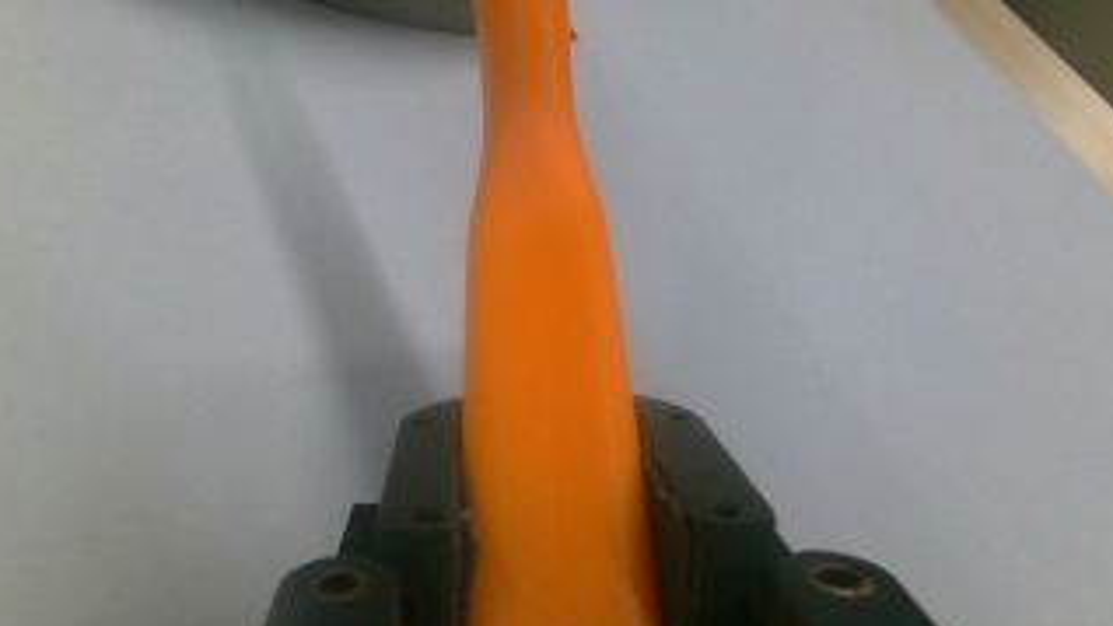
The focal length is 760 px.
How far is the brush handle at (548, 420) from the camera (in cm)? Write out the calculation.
Actual size: about 2.0 cm
Opposite edges: (464, 424), (636, 417)
Size in pixels = sqrt((636 - 464)^2 + (424 - 417)^2) = 172 px
Distance from the camera = focal length * actual size / size in pixels = 760 * 2.0 / 172 = 8.8 cm
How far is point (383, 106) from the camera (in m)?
0.217
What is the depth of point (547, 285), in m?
0.092
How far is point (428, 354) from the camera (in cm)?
17.4
